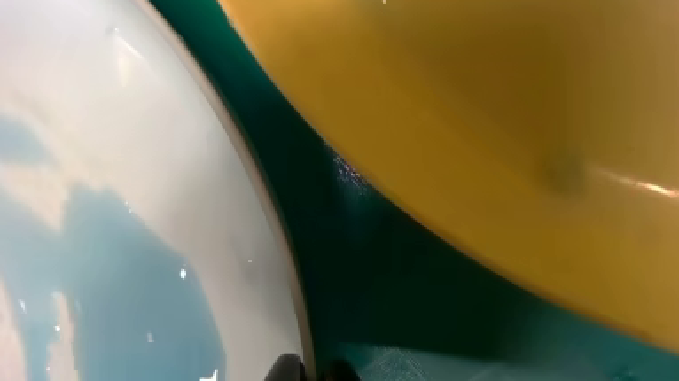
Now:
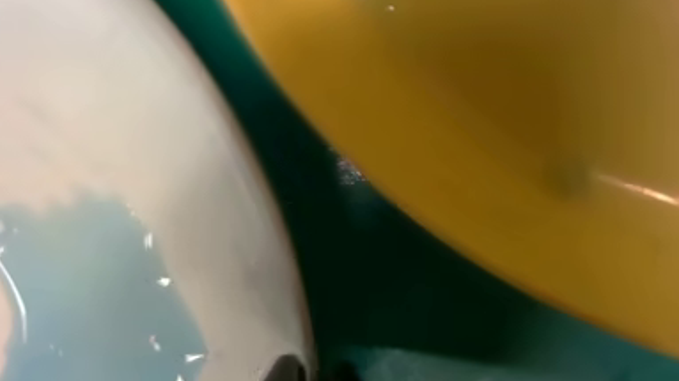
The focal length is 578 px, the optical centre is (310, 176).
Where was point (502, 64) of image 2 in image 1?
[496, 58]
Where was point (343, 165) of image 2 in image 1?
[338, 161]
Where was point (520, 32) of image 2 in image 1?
[513, 26]
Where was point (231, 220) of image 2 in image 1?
[227, 217]
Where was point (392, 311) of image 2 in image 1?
[389, 306]
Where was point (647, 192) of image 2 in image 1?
[644, 185]
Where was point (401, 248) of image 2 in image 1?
[397, 244]
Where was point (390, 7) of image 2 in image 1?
[383, 2]
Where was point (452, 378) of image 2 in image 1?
[450, 373]
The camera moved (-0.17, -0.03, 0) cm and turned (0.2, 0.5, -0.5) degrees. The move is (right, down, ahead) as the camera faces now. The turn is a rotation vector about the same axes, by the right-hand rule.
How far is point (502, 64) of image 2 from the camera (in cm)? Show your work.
In image 1: (496, 58)
Lens distortion: small
Corrected for the turn = (496, 58) rotated by (-0.2, -0.5, 0.5) degrees = (491, 62)
Shift in x = 491 - 502 = -11 px
Pixels from centre = 491 - 310 = 181 px
Depth = (focal length × move right - pixels from centre × move ahead) / shift = (578 × (-0.17) - 181 × 0) / (-11) = (-98.26 - 0) / (-11) = -98.26 / (-11) = 8.9 cm
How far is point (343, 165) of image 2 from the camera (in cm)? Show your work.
In image 1: (338, 161)
Lens distortion: small
Corrected for the turn = (338, 161) rotated by (-0.2, -0.5, 0.5) degrees = (333, 163)
Shift in x = 333 - 343 = -10 px
Pixels from centre = 333 - 310 = 23 px
Depth = (focal length × move right - pixels from centre × move ahead) / shift = (578 × (-0.17) - 23 × 0) / (-10) = (-98.26 - 0) / (-10) = -98.26 / (-10) = 9.8 cm
